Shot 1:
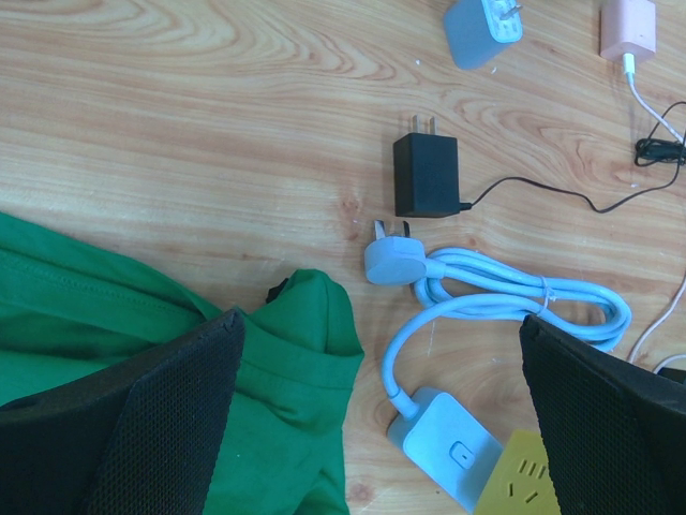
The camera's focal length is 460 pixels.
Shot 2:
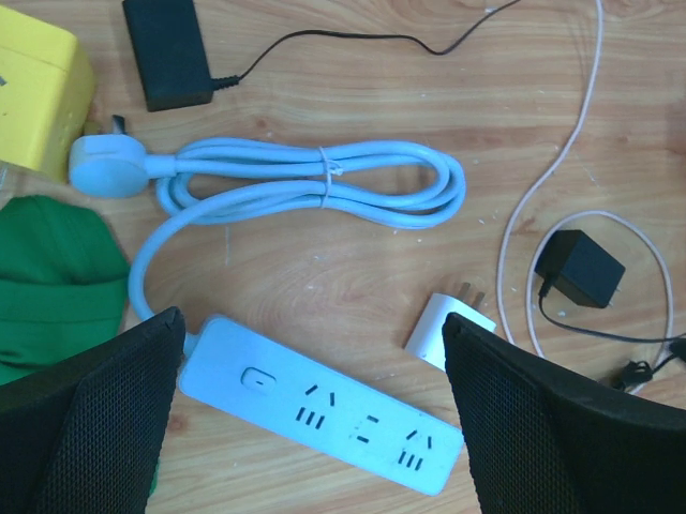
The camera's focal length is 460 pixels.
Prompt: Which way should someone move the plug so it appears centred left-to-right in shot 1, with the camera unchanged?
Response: left

